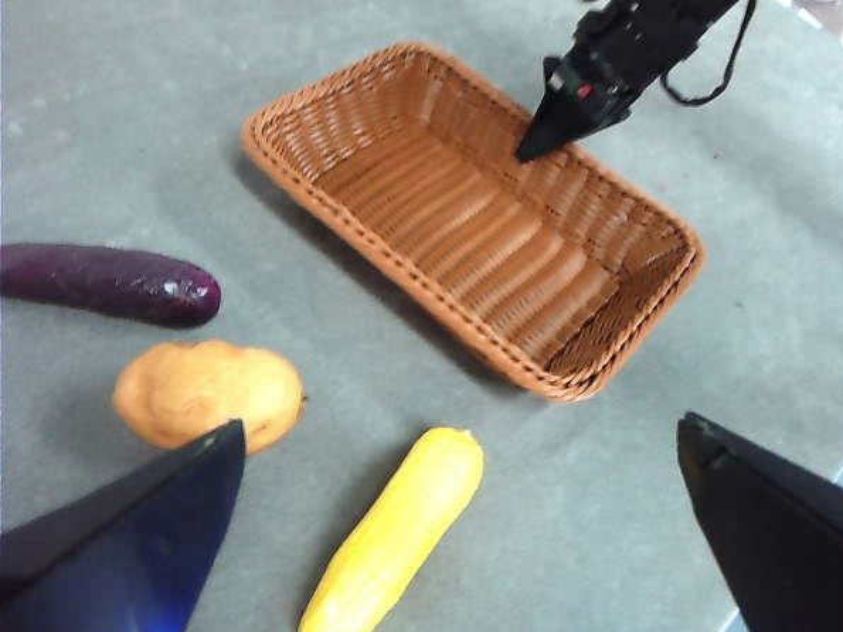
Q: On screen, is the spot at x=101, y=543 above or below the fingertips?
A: Below
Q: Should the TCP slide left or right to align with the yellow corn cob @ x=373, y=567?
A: Left
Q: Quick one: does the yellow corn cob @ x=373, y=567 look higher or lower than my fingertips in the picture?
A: Lower
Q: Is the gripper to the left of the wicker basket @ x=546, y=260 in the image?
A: Yes
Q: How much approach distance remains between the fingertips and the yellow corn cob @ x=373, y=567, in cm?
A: 13.3 cm
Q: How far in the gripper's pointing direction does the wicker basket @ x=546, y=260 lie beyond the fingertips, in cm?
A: 37.1 cm
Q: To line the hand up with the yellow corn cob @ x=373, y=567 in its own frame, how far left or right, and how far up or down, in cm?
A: Left by 4.4 cm / down by 15.5 cm
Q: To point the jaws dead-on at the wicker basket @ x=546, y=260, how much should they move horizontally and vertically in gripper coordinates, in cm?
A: Right by 6.4 cm / down by 7.0 cm
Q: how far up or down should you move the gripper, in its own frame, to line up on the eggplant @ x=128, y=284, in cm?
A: Down by 4.8 cm
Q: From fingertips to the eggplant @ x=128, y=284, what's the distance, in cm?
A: 31.9 cm
